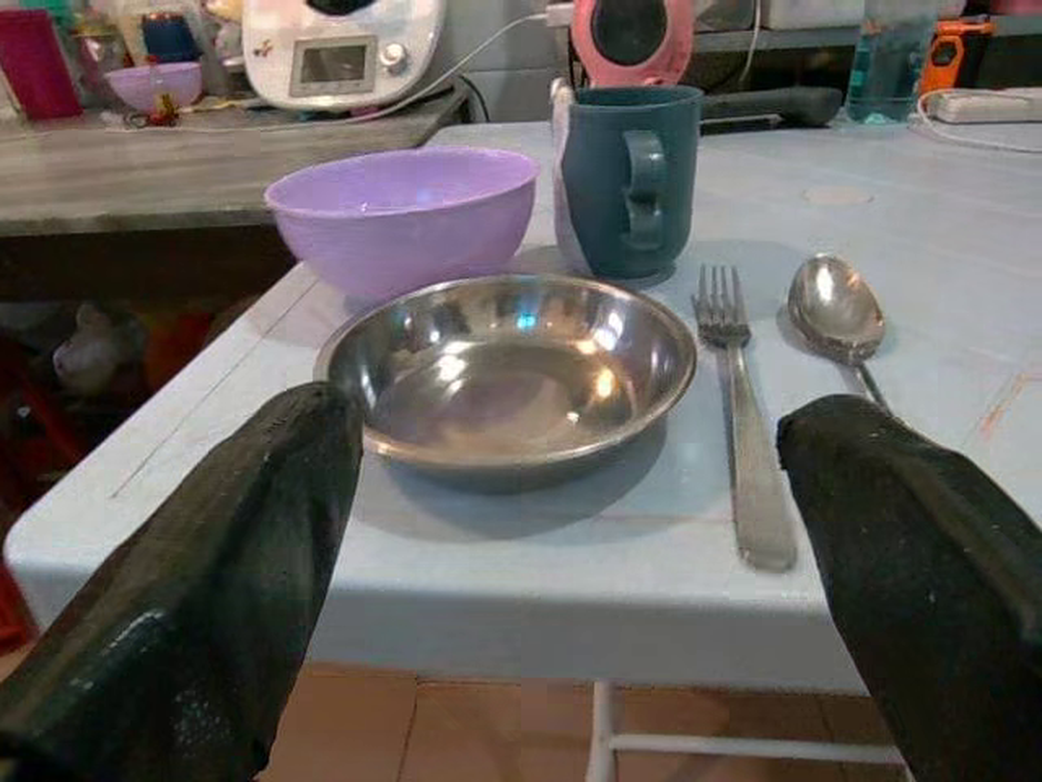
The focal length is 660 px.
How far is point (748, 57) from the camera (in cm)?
77.0
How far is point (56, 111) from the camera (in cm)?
106.4
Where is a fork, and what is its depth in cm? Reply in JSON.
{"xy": [761, 520], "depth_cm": 20.3}
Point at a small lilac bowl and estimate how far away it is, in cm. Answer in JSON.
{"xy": [385, 224], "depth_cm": 28.6}
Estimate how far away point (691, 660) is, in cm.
18.9
